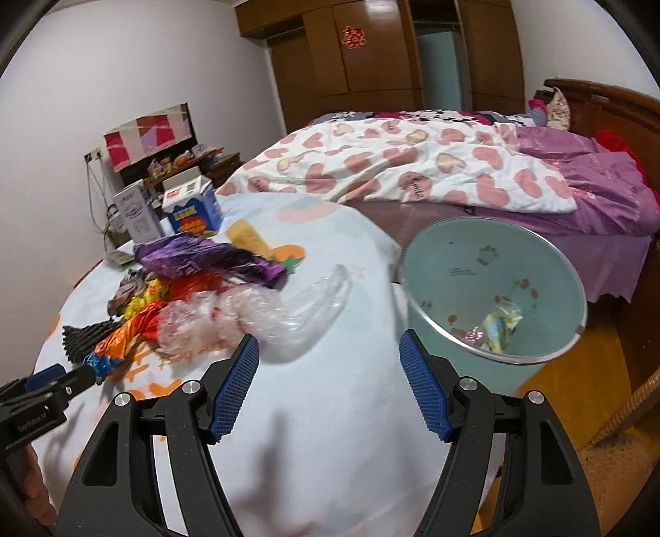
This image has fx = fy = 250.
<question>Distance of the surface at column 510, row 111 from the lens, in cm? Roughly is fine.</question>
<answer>198 cm</answer>
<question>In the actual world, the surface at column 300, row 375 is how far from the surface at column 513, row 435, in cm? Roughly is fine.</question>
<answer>13 cm</answer>
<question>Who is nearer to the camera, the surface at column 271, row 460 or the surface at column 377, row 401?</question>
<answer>The surface at column 271, row 460</answer>
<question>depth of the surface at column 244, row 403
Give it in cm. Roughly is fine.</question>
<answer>15 cm</answer>
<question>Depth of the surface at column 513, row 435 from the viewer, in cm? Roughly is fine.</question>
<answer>5 cm</answer>
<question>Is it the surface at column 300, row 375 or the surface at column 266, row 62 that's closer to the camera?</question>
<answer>The surface at column 300, row 375</answer>
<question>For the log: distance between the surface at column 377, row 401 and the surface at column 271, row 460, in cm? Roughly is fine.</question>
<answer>7 cm</answer>
